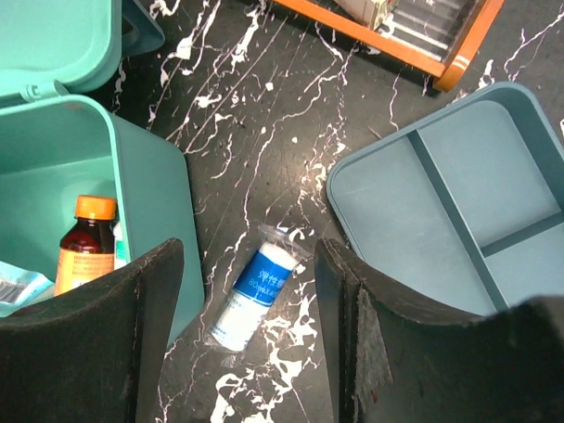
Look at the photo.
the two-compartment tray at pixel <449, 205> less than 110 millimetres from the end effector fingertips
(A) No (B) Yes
A

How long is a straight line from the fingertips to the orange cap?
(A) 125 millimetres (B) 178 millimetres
B

